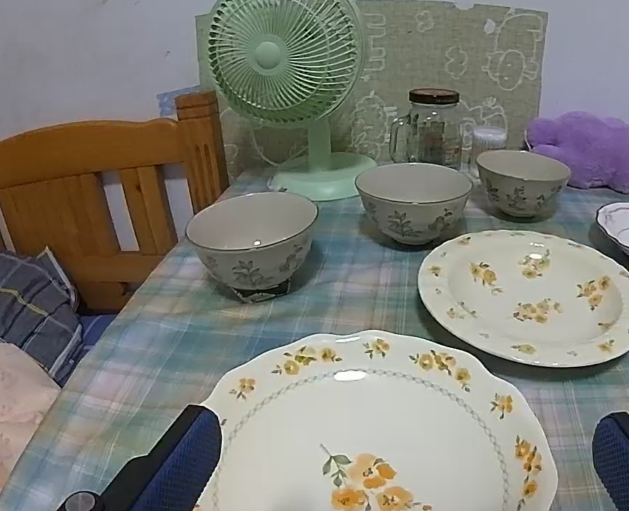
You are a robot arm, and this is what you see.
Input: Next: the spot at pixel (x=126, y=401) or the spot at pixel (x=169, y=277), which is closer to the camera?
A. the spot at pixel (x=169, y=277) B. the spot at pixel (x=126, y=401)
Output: B.
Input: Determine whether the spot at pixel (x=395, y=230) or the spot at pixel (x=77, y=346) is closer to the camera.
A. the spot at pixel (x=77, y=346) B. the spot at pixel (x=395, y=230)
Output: B.
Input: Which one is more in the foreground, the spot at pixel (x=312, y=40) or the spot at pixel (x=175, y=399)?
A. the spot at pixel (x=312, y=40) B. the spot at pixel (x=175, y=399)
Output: B.
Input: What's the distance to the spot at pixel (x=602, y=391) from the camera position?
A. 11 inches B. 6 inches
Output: A.
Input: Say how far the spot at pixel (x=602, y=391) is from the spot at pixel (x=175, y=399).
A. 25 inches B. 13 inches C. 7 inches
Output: B.
